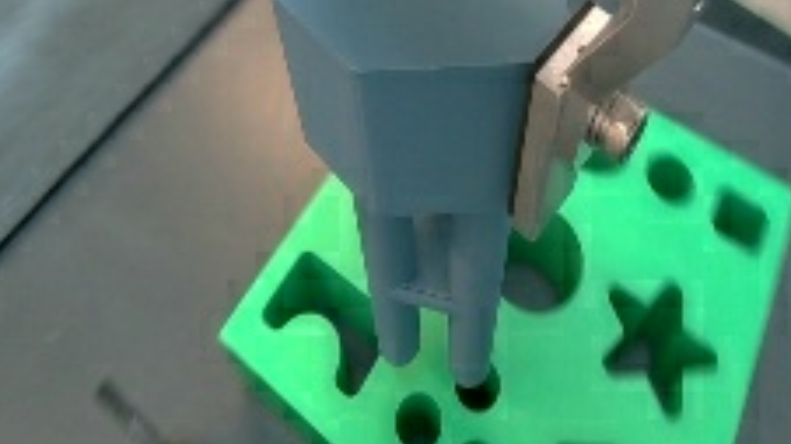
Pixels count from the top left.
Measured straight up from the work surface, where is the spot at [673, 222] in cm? It's 4.9 centimetres up.
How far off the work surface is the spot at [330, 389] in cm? Its height is 4.9 centimetres.
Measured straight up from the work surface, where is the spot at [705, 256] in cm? It's 4.9 centimetres up.
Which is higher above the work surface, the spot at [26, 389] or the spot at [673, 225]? It's the spot at [673, 225].
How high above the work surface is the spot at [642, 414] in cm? It's 4.9 centimetres up.
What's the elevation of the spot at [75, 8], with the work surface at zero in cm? Its height is 4.8 centimetres.
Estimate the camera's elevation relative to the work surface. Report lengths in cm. It's 29.6 centimetres up.
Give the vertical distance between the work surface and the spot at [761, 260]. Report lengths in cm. Its height is 4.9 centimetres.
